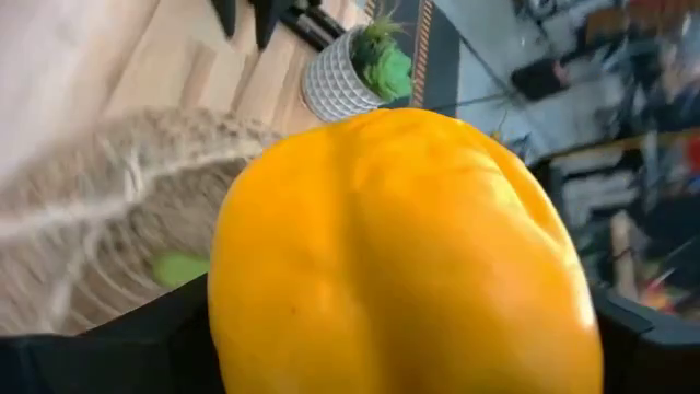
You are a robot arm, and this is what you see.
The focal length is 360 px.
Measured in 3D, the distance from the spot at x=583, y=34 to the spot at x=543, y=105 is 1.0 meters.
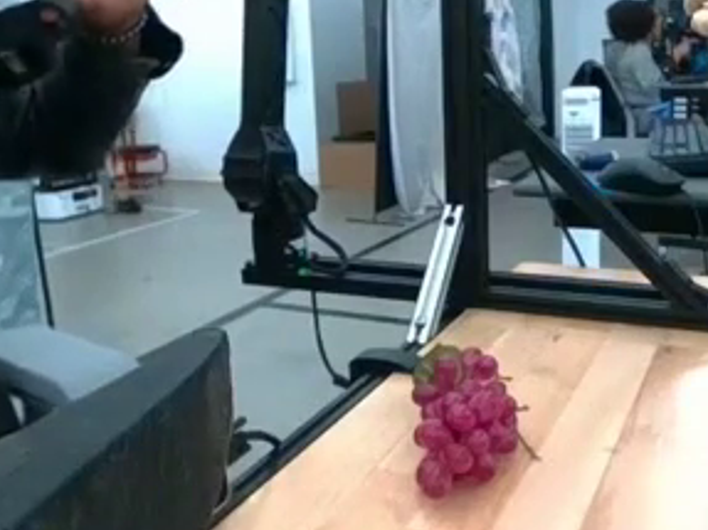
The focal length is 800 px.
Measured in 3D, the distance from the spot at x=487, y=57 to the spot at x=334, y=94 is 5.1 meters.
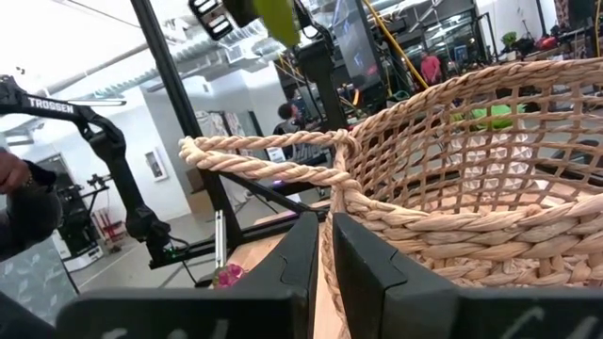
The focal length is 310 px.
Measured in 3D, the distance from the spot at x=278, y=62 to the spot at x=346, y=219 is 5.9 meters.
